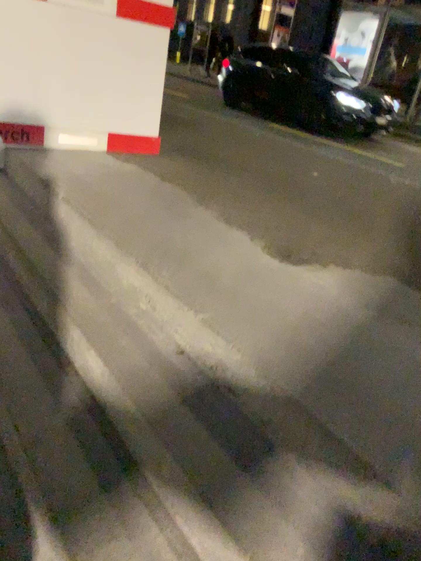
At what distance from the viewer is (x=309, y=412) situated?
1228mm

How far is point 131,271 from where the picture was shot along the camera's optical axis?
6.21 feet

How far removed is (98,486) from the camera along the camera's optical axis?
1.29 metres

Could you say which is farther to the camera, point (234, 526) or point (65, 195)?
point (65, 195)

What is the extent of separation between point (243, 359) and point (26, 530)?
780 millimetres

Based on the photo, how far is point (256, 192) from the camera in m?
3.17

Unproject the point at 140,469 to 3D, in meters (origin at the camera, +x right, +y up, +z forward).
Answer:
(-0.20, -0.55, 1.32)

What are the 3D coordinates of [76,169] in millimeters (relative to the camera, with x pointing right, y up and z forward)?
(-809, 643, 2818)

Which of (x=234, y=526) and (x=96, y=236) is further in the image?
(x=96, y=236)

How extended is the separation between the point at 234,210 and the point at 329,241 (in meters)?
0.56

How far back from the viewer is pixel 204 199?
2.77 m

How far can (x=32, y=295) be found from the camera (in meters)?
2.03

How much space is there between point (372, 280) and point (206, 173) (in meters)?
1.71

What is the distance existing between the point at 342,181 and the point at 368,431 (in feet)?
11.1

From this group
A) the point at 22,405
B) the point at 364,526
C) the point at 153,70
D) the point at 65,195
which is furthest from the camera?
the point at 153,70

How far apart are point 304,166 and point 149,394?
345cm

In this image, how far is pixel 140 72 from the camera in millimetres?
3615

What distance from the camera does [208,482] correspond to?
3.86 ft

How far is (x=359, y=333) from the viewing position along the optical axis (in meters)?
1.61

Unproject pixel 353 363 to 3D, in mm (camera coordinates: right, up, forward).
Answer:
(438, -274, 1417)

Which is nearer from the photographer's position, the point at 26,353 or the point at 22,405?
the point at 22,405

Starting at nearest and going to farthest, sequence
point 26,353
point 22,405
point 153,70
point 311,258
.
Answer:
point 22,405
point 26,353
point 311,258
point 153,70

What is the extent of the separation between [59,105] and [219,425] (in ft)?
9.37
